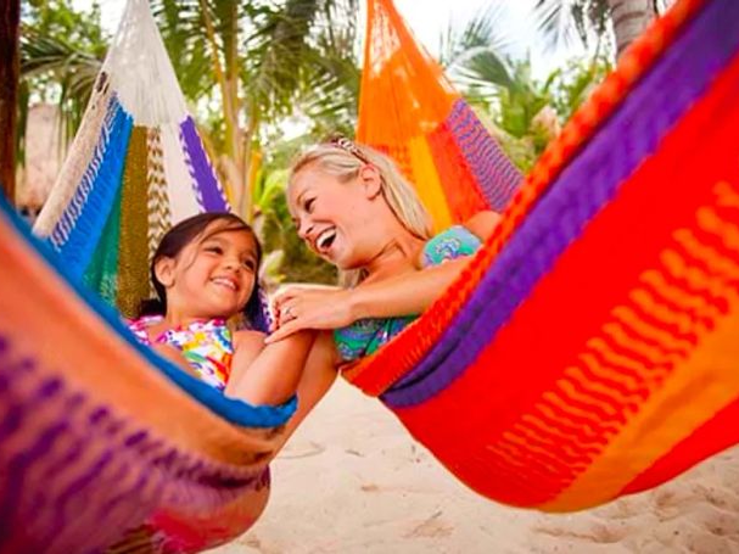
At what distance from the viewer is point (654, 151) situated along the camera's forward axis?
52 cm

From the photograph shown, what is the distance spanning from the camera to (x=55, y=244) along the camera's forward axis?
1282 mm

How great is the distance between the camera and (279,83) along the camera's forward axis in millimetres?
4565

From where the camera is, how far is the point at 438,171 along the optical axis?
66.8 inches

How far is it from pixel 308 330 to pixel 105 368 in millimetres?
494

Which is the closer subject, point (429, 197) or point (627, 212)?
point (627, 212)

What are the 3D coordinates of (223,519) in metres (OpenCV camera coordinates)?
(-0.15, 0.26, 0.71)

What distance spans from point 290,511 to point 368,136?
0.98 meters

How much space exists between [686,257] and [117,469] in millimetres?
499

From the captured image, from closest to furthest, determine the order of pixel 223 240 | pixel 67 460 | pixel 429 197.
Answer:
pixel 67 460 < pixel 223 240 < pixel 429 197

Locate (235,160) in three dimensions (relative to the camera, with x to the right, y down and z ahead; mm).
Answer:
(-929, -813, 4646)

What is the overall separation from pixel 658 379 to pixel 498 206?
3.07 feet

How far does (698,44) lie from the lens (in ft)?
1.56

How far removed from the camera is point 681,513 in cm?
138

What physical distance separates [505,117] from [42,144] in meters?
5.31

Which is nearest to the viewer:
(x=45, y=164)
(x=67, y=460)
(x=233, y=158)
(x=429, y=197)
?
(x=67, y=460)

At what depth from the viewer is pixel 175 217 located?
1452 millimetres

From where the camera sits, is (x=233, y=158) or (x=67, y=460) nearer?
(x=67, y=460)

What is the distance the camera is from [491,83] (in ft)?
19.0

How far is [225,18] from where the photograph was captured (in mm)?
4207

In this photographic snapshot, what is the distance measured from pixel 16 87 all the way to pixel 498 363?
1.35 metres

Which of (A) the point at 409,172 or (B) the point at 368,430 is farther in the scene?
(B) the point at 368,430

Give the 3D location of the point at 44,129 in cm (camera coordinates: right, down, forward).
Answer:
(-362, -164, 752)
